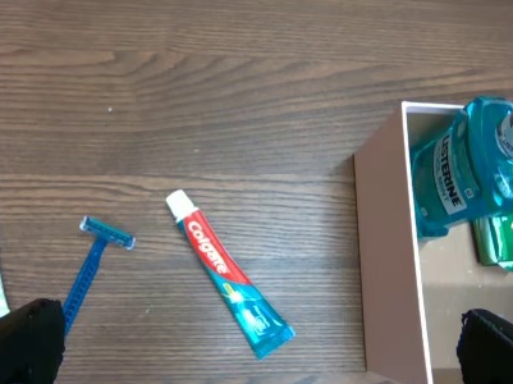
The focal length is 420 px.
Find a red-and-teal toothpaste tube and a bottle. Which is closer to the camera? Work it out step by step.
Red-and-teal toothpaste tube: at (265, 328), depth ≈ 31.7 cm
Bottle: at (476, 163), depth ≈ 24.8 cm
Depths: 24.8 < 31.7
Closer: bottle
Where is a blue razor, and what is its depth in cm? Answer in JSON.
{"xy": [109, 234], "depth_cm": 31.8}
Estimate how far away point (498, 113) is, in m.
0.251
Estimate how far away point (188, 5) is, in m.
0.409
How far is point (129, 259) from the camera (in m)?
0.330
